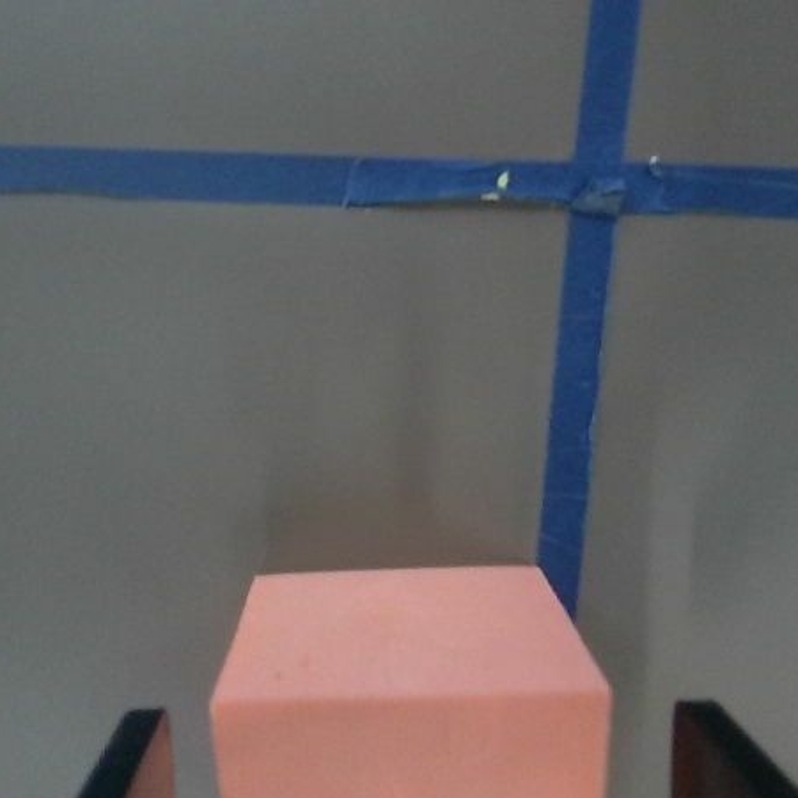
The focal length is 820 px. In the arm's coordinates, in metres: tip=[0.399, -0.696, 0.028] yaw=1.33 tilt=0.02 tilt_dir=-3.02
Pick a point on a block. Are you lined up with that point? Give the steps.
Block: at (408, 701)
Going straight down, the gripper lands at: (416, 724)
Error right in the image ≈ -0.003 m
Error up in the image ≈ 0.021 m
Image right, in the arm's axes = (cos(yaw), sin(yaw)) = (cos(1.33), sin(1.33)) = (0.238, 0.971)
Image up, in the arm's axes = (-sin(yaw), cos(yaw)) = (-0.971, 0.238)
Move = error right × image right + error up × image up = -0.003 × (0.238, 0.971) + 0.021 × (-0.971, 0.238) = (-0.021, 0.002) m
New position = tip + move = (0.399, -0.696) + (-0.021, 0.002) = (0.378, -0.694) m
Distance to move = √((-0.021)² + 0.002²) = 0.021 m
Lined up (within 0.02 m)? 0.021 ≥ 0.02, so no
